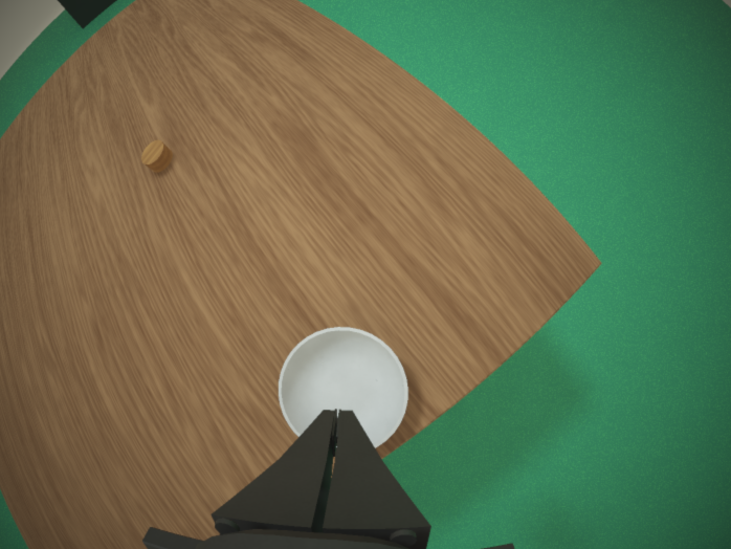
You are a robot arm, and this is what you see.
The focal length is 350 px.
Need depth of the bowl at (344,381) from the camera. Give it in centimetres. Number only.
33.6

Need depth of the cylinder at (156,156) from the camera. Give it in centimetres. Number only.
40.7

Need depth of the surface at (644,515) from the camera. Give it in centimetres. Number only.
69.6

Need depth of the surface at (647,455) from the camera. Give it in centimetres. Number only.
75.3

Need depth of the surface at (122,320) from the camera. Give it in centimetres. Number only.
38.4

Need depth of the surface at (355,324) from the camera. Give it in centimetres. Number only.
35.3

